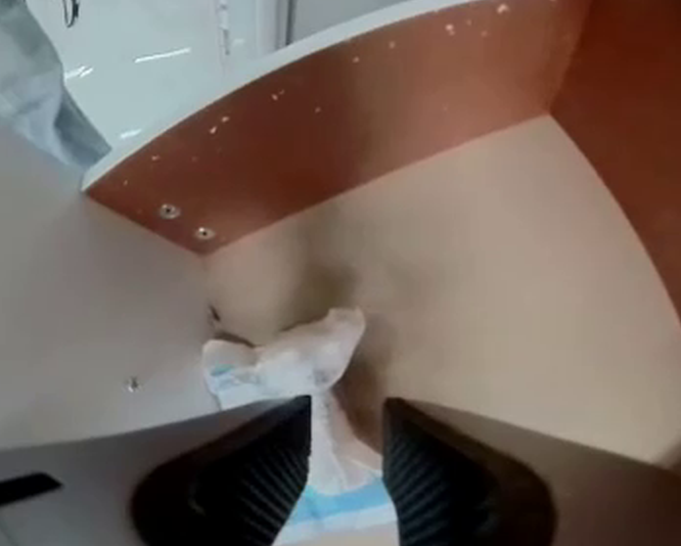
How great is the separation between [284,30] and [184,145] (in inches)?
15.17

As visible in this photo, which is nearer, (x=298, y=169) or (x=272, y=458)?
(x=272, y=458)

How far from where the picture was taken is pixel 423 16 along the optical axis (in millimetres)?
94

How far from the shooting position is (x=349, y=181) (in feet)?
0.605

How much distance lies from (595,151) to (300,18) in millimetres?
428

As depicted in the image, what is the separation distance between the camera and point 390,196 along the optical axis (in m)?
0.184

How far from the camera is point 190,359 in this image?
6.52 inches

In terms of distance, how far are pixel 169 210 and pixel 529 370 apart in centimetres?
22.2

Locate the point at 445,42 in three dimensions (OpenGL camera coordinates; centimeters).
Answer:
(4.8, 10.5, -10.7)

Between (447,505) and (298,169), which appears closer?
(447,505)

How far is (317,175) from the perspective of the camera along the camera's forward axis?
0.171 metres

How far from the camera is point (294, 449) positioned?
0.334ft

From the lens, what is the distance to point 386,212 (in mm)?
183

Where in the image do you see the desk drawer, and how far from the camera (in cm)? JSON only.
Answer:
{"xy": [363, 110], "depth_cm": 13.5}

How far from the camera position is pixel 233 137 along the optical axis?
0.420 feet

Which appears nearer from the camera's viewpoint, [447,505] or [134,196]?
[447,505]

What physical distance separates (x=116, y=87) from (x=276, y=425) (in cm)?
56.4

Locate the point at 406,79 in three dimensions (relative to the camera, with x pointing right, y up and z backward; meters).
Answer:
(0.031, 0.094, -0.123)
